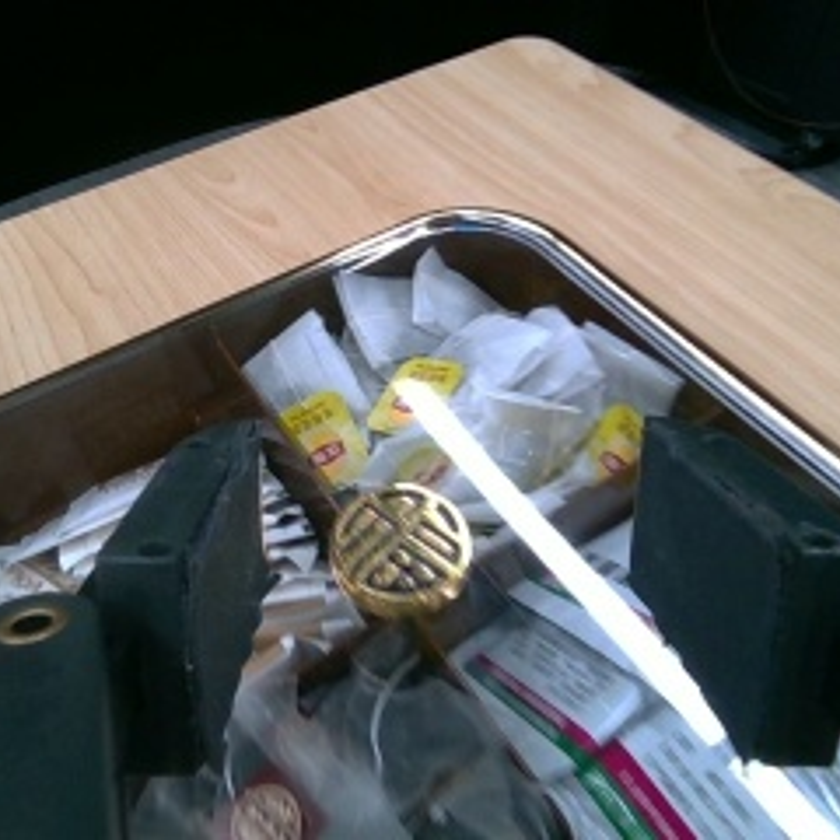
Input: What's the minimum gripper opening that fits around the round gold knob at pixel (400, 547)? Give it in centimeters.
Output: 3.3 cm.
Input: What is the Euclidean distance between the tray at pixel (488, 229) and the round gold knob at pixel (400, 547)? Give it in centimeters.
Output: 15.7 cm.
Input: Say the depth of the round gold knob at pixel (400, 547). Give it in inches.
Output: 7.0 in.
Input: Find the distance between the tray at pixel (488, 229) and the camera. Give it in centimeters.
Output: 29.2 cm.
